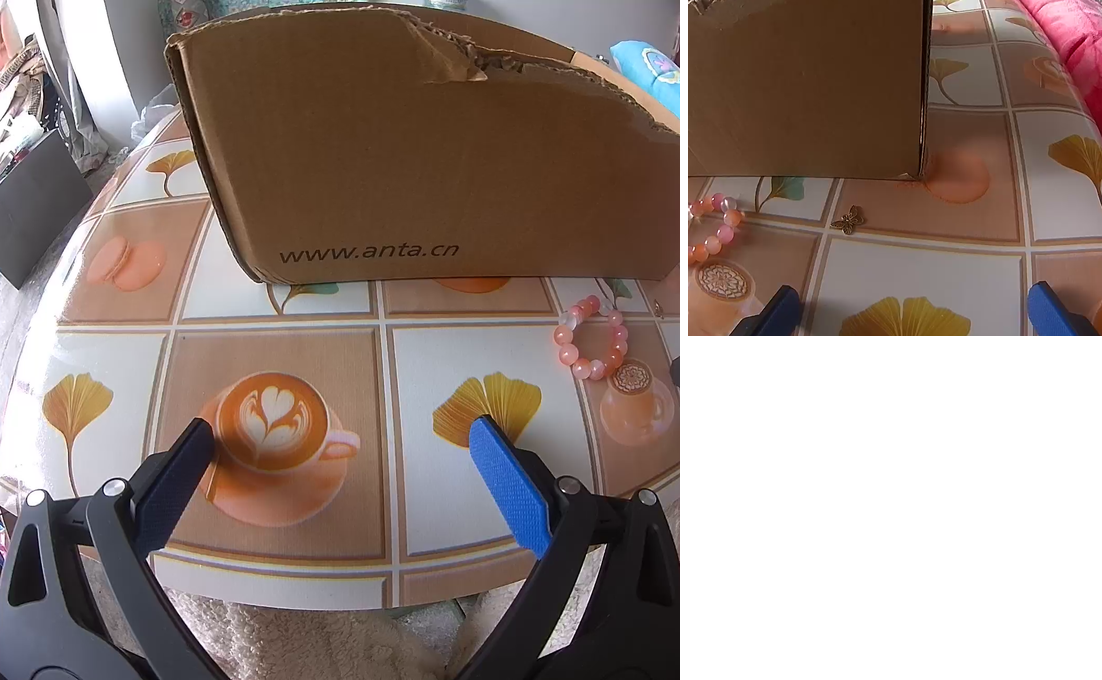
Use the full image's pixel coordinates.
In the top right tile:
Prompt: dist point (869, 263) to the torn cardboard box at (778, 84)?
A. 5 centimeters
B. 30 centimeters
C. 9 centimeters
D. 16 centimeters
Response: C

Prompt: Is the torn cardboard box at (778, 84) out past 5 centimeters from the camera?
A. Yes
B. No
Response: A

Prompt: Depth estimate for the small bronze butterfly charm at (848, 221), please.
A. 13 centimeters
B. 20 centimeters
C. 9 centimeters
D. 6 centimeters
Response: A

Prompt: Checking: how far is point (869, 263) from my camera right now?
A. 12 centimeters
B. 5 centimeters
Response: A

